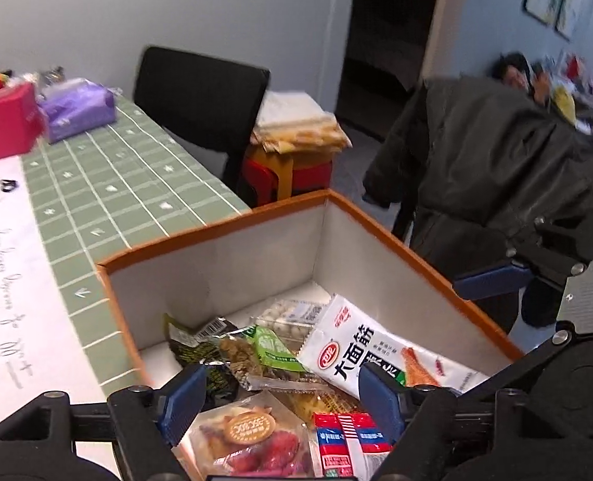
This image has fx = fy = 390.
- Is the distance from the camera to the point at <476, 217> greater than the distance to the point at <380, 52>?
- No.
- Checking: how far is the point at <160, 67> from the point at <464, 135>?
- 65.0 centimeters.
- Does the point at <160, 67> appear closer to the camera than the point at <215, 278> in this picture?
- No.
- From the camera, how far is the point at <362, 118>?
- 282.3 centimeters.
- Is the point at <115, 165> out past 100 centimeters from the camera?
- No.
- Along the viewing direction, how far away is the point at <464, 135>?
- 62.2 centimeters.
